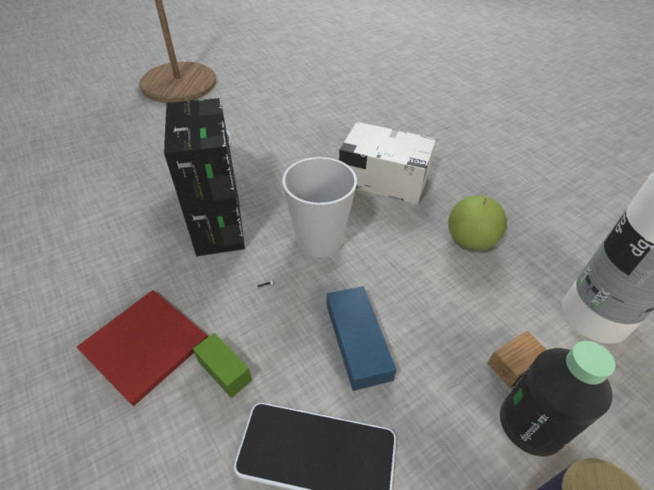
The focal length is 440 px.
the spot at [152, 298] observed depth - 20.3 inches.
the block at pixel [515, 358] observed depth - 17.6 inches.
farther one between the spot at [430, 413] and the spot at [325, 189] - The spot at [325, 189].
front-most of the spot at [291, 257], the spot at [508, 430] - The spot at [508, 430].
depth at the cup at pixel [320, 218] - 20.0 inches.
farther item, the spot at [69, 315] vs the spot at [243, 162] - The spot at [243, 162].
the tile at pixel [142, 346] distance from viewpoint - 18.6 inches.
